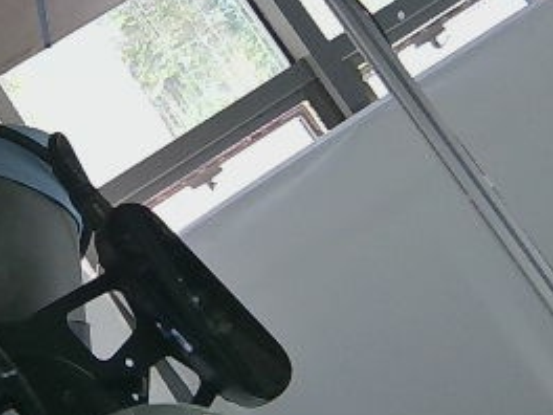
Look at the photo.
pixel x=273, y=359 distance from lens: 360 millimeters.
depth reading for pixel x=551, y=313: 1367 millimeters.
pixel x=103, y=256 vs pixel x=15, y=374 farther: Pixel x=103, y=256.
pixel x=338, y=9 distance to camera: 1389 millimeters.
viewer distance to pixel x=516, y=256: 1369 millimeters.
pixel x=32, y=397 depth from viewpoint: 303 millimeters.
